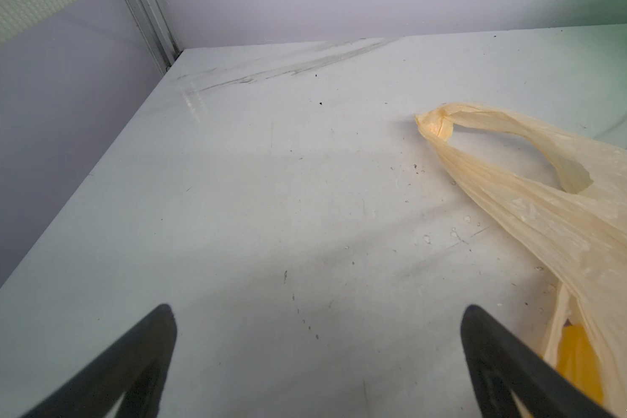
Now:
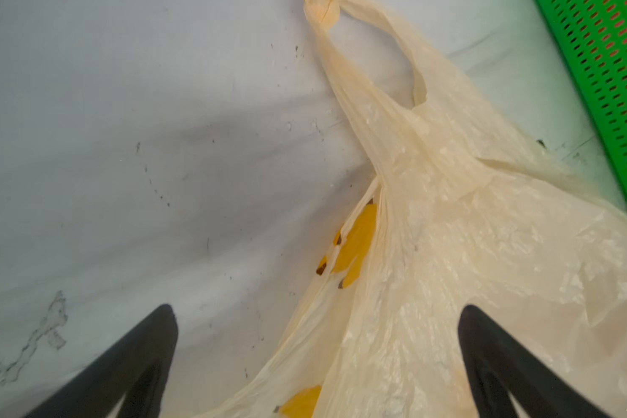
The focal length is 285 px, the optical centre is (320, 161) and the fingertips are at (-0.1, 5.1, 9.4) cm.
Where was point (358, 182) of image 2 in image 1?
[534, 298]
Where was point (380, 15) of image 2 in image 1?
[500, 115]
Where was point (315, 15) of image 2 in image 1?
[431, 132]
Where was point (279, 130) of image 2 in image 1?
[417, 245]
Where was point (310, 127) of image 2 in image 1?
[450, 238]
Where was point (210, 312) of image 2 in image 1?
out of view
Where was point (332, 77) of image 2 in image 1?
[464, 181]
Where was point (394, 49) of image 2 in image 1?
[521, 149]
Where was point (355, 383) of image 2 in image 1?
out of view
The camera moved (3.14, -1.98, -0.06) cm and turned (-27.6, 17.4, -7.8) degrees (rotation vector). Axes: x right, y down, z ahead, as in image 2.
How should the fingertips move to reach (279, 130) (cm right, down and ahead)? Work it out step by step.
Match in image 1: (417, 245)
Lens distortion: small
Without the rotation = (417, 245) rotated by (27.6, -17.4, 7.8) degrees = (322, 109)
Parallax in x = 322 - 279 = 43 px
Pixels from centre = 322 - 320 = 2 px
Depth = (focal length * move right - pixels from centre * move ahead) / parallax = (285 * 3.14 - 2 * (-0.06)) / 43 = (894.9 - (-0.12)) / 43 = 895.02 / 43 = 20.8 cm
Right of the camera ≈ -3.0 cm
Down from the camera ≈ -2.1 cm
From the fingertips = (right, down, depth) - fingertips = (-3.0, -2.1, 20.8) - (-0.1, 5.1, 9.4) = (-2.9, -7.2, 11.4) cm
Is that point where the fingertips would close? no
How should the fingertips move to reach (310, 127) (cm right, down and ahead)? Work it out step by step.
Match in image 1: (450, 238)
Lens distortion: small
Without the rotation = (450, 238) rotated by (27.6, -17.4, 7.8) degrees = (352, 107)
Parallax in x = 352 - 310 = 42 px
Pixels from centre = 352 - 320 = 32 px
Depth = (focal length * move right - pixels from centre * move ahead) / parallax = (285 * 3.14 - 32 * (-0.06)) / 42 = (894.9 - (-1.92)) / 42 = 896.82 / 42 = 21.4 cm
Right of the camera ≈ -0.8 cm
Down from the camera ≈ -2.4 cm
From the fingertips = (right, down, depth) - fingertips = (-0.8, -2.4, 21.4) - (-0.1, 5.1, 9.4) = (-0.7, -7.5, 12.0) cm
Is that point where the fingertips would close? no
